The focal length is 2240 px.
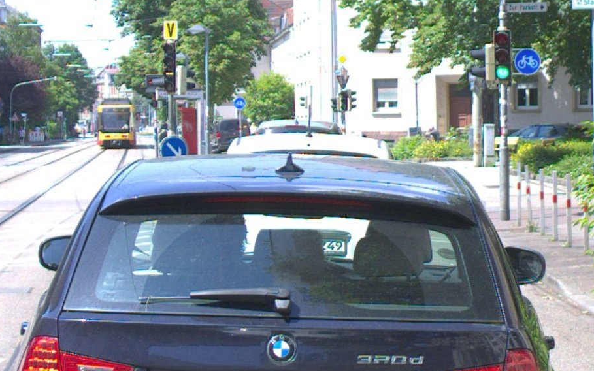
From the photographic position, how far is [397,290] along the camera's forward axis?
694 centimetres

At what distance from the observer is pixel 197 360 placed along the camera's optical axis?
614cm

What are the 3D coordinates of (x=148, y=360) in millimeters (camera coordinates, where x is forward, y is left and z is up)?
(6123, 407, -474)

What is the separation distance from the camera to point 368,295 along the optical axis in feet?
23.4

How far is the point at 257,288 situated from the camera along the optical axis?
7.98 meters

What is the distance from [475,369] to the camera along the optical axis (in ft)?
20.2

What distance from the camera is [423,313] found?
6325 millimetres

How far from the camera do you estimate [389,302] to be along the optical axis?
7789 millimetres

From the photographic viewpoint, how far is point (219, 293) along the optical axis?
294 inches

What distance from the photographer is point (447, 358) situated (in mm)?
6247
